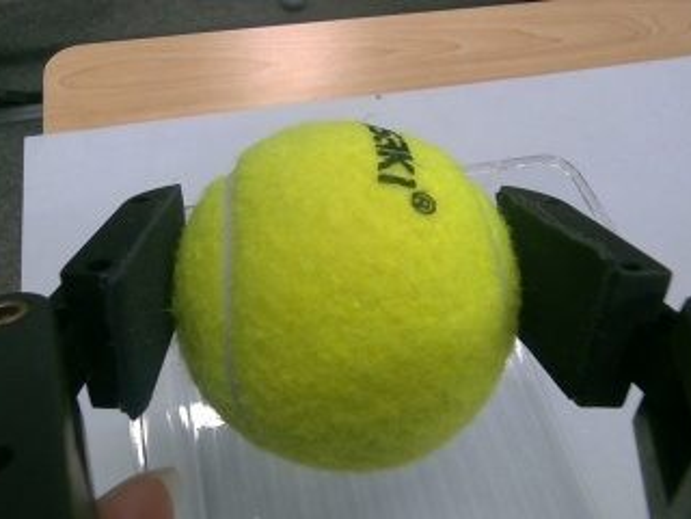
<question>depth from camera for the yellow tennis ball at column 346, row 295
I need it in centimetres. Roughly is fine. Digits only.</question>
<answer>8</answer>
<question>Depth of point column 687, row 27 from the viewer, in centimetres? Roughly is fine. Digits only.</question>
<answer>40</answer>
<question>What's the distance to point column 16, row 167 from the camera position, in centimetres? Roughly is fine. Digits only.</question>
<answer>95</answer>
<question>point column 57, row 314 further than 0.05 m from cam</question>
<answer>Yes.</answer>
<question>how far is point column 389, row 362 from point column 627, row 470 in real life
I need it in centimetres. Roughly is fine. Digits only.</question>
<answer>18</answer>
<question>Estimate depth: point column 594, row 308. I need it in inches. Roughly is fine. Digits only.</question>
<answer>3</answer>
